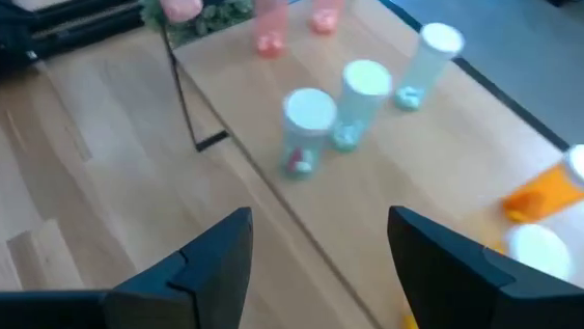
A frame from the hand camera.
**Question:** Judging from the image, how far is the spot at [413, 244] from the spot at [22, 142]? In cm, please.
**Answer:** approx. 44.7 centimetres

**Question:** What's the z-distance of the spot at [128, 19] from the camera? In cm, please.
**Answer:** approx. 47.1 centimetres

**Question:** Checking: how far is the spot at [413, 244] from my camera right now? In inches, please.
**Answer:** approx. 3.5 inches

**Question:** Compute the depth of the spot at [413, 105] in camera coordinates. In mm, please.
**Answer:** approx. 254 millimetres

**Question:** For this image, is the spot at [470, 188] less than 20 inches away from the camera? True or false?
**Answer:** true

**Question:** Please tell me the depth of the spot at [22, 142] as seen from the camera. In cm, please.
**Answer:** approx. 37.7 centimetres

